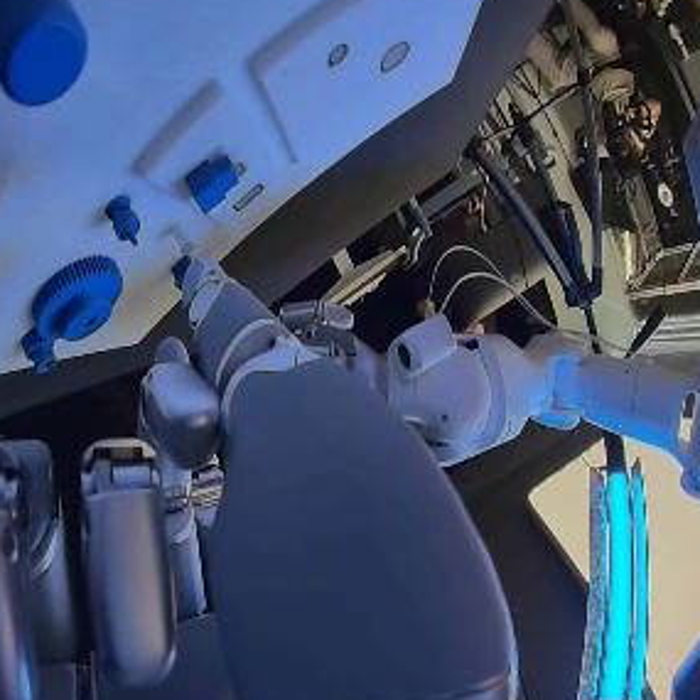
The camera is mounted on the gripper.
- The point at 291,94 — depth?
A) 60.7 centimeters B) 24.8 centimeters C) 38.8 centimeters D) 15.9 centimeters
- D) 15.9 centimeters
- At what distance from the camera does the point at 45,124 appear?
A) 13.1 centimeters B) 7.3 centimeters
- B) 7.3 centimeters
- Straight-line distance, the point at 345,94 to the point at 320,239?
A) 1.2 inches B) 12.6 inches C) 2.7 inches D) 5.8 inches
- B) 12.6 inches
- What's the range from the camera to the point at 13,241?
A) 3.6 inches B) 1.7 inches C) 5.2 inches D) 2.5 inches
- A) 3.6 inches
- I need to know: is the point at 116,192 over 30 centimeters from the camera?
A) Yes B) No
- B) No
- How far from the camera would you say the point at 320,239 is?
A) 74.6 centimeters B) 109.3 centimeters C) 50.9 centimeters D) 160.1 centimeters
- C) 50.9 centimeters
